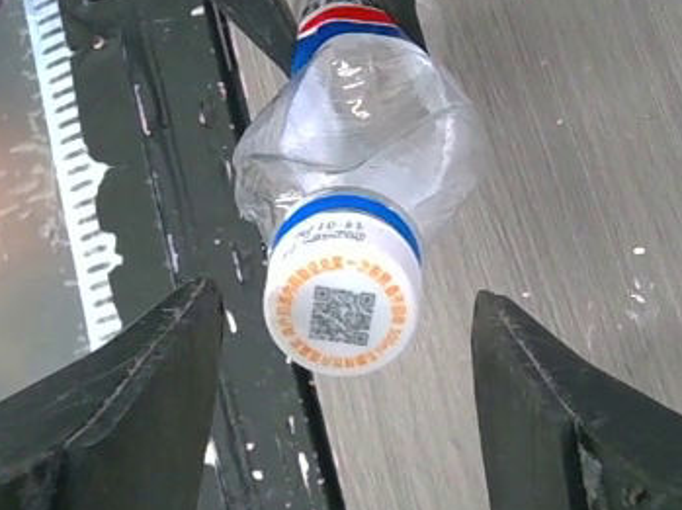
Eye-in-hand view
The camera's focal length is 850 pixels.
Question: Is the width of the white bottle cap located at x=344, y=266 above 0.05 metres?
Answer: no

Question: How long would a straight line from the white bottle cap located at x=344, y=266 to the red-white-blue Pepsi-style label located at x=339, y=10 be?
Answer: 0.119 metres

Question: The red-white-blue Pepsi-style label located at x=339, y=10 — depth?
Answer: 0.249 metres

